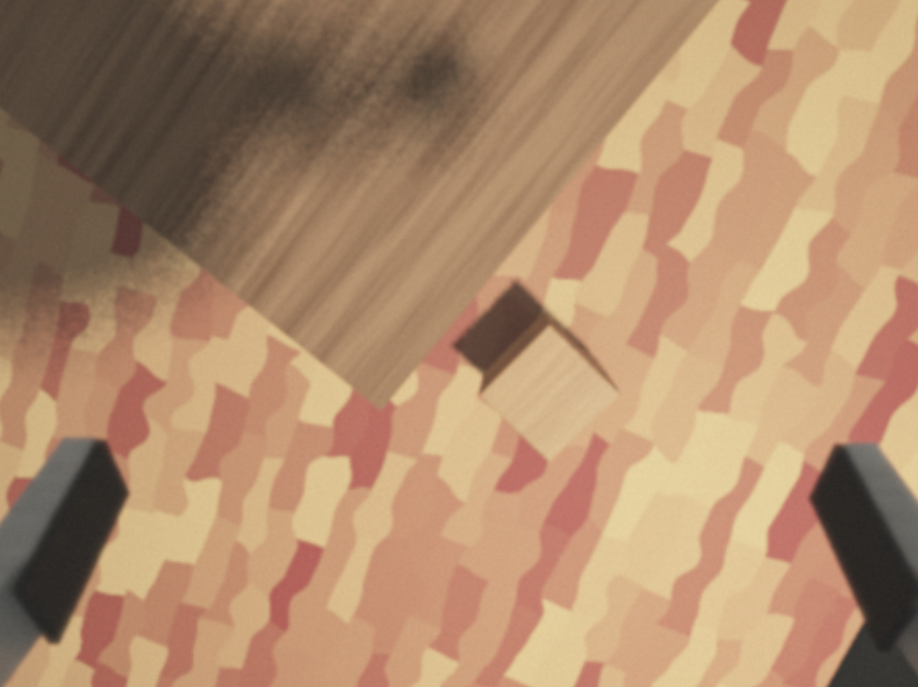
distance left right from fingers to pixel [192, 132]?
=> 10.5 cm left.
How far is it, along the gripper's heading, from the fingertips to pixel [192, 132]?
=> 19.4 cm.
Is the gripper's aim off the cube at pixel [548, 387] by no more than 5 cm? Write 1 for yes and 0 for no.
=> 0
